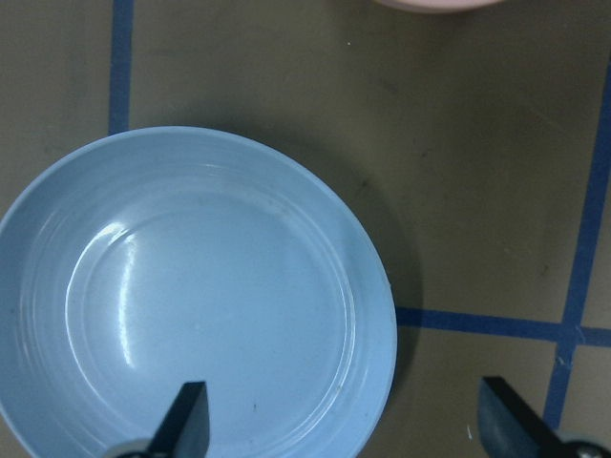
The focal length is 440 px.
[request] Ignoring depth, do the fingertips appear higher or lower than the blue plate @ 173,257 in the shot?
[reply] In the shot, the fingertips appear lower than the blue plate @ 173,257.
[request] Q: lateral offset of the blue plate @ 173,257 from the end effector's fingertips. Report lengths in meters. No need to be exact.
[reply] Roughly 0.08 m to the left.
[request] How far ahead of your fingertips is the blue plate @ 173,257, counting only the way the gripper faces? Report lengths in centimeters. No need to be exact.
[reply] 7 cm more.
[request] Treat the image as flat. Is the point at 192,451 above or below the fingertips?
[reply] In the image, the point at 192,451 is below the fingertips.
